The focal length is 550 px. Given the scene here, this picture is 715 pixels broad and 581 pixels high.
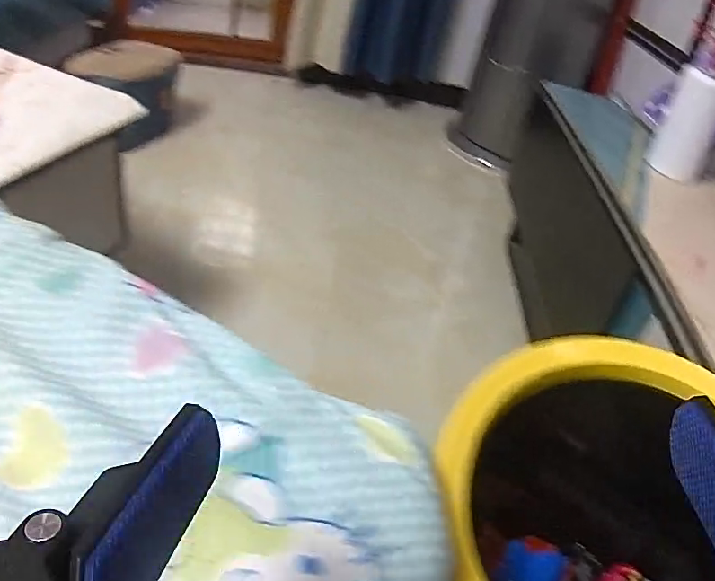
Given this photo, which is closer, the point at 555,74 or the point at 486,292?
the point at 486,292

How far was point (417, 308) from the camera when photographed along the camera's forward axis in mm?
1155

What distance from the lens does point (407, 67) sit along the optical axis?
1.892m

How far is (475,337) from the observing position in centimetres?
110.9

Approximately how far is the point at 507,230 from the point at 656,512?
1.135 metres

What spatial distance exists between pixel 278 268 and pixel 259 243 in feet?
0.293

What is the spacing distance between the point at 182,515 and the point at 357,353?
940 millimetres

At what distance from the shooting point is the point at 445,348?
107.2cm

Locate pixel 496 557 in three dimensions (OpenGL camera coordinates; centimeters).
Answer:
(11.2, -23.3, -42.9)

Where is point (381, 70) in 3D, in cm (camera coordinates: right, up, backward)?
(6.9, 76.7, -182.9)

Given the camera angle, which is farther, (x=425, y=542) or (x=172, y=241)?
(x=172, y=241)

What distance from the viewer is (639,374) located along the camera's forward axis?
0.348 meters

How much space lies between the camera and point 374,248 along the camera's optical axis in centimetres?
128.9

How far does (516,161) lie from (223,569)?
122.6cm

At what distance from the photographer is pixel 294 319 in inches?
42.11

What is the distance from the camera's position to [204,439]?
105 mm

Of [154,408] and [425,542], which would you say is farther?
[154,408]

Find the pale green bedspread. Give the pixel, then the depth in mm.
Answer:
[99,355], 219 mm
